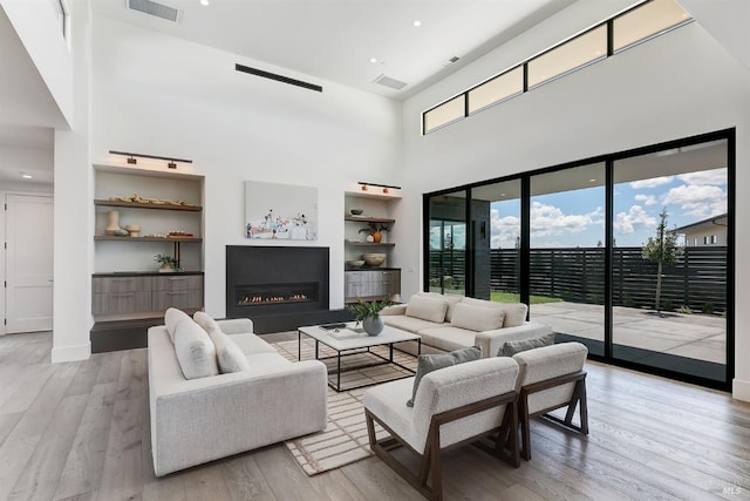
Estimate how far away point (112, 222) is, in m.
5.54
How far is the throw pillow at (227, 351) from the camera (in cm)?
260.4
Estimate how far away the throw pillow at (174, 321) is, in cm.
347.3
